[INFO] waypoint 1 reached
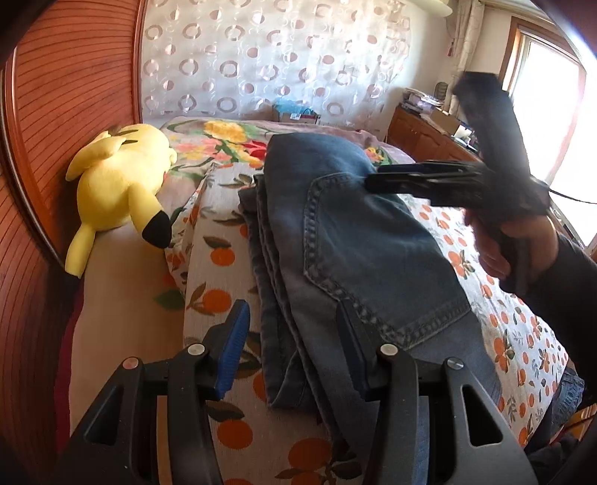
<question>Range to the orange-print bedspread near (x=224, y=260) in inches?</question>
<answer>7.1 inches</answer>
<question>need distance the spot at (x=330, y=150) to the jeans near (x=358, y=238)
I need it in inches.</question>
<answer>3.4 inches</answer>
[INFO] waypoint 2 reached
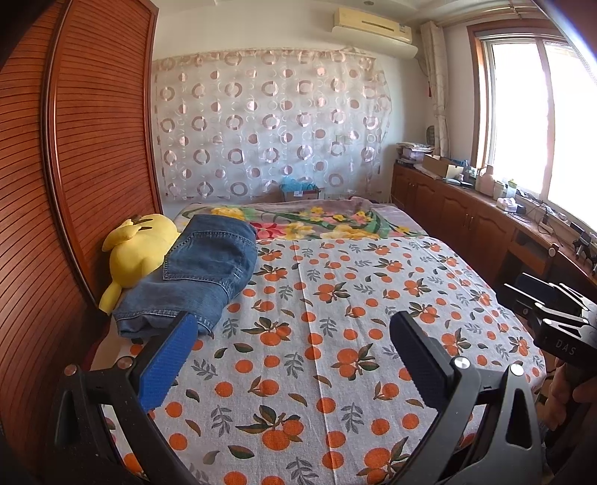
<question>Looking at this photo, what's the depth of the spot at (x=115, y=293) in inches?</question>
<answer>22.4 inches</answer>
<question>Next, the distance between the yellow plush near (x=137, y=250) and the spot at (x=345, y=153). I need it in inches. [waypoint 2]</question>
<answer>75.9 inches</answer>
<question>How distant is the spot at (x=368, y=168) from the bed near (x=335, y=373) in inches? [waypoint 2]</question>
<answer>86.0 inches</answer>
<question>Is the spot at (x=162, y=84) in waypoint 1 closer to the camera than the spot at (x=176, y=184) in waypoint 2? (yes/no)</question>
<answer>Yes</answer>
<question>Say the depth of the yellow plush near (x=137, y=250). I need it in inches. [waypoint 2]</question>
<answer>23.5 inches</answer>
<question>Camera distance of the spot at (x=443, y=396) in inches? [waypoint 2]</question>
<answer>2.2 inches</answer>
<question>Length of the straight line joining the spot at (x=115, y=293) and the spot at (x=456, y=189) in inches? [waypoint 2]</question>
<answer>79.3 inches</answer>
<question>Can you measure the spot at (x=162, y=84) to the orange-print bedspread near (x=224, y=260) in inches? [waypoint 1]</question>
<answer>74.6 inches</answer>
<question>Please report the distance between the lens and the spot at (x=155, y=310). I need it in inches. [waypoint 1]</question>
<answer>13.2 inches</answer>
